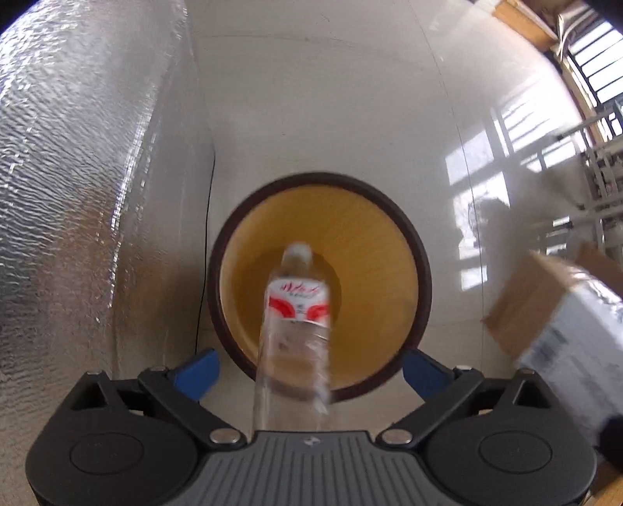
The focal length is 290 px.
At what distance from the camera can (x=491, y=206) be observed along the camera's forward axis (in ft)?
2.216

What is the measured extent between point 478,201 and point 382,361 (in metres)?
0.602

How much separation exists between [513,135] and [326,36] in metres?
0.723

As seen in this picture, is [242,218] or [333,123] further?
[333,123]

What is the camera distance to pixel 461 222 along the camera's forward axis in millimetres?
642

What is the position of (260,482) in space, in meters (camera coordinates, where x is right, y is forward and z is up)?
(-0.010, 0.049, -0.041)

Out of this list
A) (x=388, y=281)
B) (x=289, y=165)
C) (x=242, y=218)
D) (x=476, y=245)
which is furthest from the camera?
(x=476, y=245)

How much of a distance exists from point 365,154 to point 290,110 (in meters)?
0.197

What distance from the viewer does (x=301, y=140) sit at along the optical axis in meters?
0.569

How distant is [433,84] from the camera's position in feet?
2.241

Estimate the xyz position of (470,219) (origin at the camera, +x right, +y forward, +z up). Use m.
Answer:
(0.412, 0.651, 0.164)

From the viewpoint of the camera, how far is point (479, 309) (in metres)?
0.632

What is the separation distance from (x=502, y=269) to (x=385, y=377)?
0.596 m

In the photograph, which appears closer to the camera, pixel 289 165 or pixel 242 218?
pixel 242 218

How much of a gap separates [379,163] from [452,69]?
0.604 meters

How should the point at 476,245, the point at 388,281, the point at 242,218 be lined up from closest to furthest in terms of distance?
the point at 242,218, the point at 388,281, the point at 476,245

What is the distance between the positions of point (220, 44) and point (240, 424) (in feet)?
2.980

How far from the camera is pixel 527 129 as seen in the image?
785 mm

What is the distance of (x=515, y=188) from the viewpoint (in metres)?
0.715

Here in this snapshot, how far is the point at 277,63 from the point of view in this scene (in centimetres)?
57.7

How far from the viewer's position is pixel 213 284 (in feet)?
0.811

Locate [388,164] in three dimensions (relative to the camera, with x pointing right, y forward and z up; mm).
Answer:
(178, 609, 272)

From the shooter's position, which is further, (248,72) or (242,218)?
(248,72)
